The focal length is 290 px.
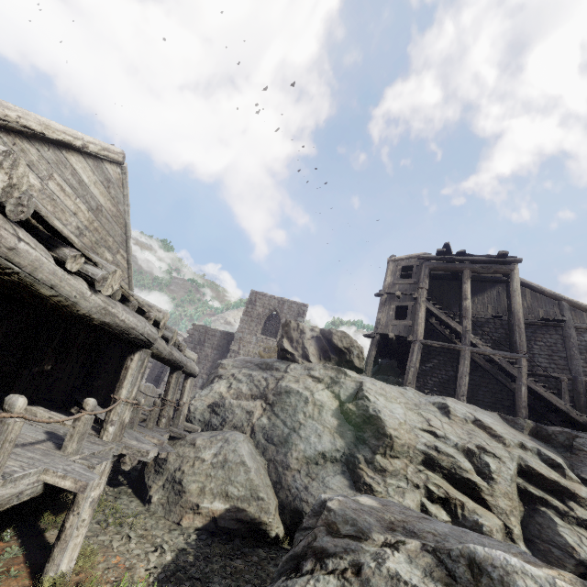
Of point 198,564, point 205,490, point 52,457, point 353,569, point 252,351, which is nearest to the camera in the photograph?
point 353,569

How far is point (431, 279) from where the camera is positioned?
1983cm

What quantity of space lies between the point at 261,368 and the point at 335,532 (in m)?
10.5

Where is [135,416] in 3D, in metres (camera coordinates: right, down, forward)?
(-3.70, 2.88, 6.86)

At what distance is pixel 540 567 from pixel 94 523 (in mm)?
8428

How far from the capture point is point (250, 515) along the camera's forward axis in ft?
25.6

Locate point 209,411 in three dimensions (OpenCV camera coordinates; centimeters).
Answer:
(-358, 502, 1251)

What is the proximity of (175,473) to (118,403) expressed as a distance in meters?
4.10

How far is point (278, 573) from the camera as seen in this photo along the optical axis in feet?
12.2

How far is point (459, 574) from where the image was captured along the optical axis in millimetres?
2803

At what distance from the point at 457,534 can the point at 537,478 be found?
25.3 feet

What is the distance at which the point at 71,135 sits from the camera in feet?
19.1

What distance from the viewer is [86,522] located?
16.7ft

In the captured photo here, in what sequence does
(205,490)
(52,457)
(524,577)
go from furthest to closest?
(205,490) > (52,457) > (524,577)

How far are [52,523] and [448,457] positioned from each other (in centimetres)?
1016

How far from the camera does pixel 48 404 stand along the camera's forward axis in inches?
278

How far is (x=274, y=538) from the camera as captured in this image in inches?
312

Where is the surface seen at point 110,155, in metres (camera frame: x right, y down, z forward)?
(-4.38, -3.30, 7.02)

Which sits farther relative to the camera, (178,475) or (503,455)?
(503,455)

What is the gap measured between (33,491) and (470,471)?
10.1 meters

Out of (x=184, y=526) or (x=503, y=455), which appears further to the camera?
(x=503, y=455)

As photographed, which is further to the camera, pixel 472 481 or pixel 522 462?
pixel 522 462

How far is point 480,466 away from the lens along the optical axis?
8.77 meters
